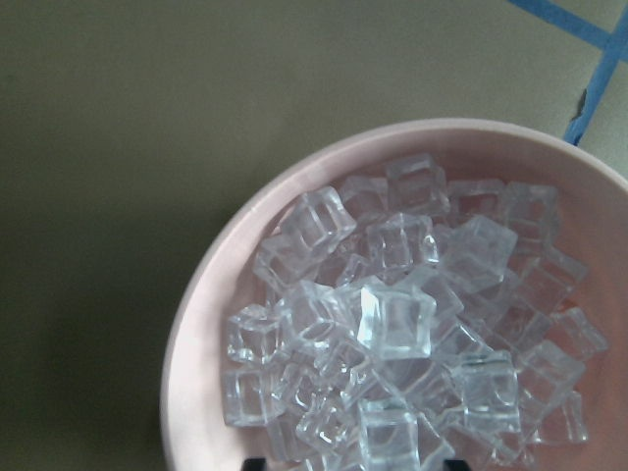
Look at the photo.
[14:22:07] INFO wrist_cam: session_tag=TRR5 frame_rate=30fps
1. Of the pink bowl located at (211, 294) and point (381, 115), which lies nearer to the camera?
pink bowl located at (211, 294)
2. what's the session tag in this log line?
TRR5
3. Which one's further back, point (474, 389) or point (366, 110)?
point (366, 110)
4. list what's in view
A pink bowl, lots of clear plastic-looking cubes in it, blue tape on the surface, and dark gripper tips at the bottom edge.
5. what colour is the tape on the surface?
Blue
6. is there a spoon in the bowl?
No, there's no spoon in it.
